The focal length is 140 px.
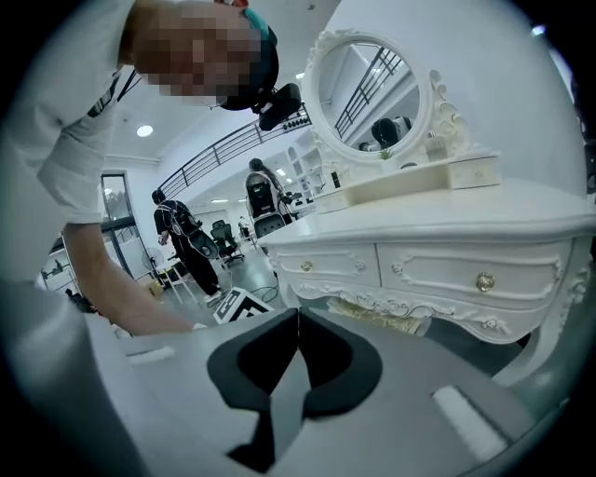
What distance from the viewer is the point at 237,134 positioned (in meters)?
3.608

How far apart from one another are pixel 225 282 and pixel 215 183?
3211mm

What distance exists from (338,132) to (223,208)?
19.616 feet

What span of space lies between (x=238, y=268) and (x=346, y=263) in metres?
3.050

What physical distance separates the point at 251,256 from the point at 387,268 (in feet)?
11.938

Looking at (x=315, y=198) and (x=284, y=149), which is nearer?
(x=315, y=198)

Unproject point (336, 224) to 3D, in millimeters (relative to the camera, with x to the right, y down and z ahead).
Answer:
(104, -34, 377)

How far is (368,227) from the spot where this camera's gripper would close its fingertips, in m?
0.215

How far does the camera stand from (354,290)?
348 millimetres

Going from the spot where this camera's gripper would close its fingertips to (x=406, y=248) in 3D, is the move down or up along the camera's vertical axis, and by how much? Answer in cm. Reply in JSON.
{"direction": "up", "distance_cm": 3.2}

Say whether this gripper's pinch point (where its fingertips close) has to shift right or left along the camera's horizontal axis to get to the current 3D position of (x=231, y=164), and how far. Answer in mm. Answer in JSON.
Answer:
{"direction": "left", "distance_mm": 2024}

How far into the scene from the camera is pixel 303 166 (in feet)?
7.459

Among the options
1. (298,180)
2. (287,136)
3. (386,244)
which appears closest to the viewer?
(386,244)

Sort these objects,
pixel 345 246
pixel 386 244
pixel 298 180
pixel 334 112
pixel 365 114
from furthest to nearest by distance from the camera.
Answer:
pixel 298 180, pixel 334 112, pixel 365 114, pixel 345 246, pixel 386 244

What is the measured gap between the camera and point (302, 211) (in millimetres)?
2249

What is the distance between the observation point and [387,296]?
281mm

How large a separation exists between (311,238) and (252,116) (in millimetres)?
5020

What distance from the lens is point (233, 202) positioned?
218.91 inches

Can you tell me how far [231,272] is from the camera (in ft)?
9.305

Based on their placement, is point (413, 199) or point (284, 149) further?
point (284, 149)

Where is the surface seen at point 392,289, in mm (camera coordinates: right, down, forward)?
(208, 117, 269)

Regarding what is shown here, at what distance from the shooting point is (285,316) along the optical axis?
0.092 meters

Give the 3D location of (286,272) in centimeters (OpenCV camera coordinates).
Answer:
(-4.6, 13.5, 52.1)

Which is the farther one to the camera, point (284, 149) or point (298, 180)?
point (284, 149)

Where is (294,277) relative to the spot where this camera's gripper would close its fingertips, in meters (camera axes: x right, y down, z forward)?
(-0.007, 0.093, 0.392)

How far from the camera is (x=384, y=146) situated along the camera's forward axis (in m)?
0.459

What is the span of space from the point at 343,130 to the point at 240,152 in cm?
425.3
